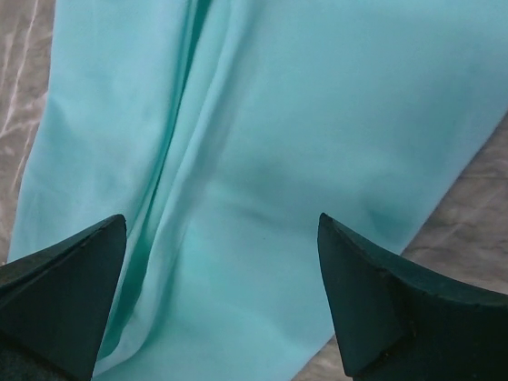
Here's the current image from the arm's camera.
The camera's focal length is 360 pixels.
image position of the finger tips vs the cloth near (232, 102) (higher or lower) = lower
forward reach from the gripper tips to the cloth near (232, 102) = 6.5 cm
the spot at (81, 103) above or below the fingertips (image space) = above
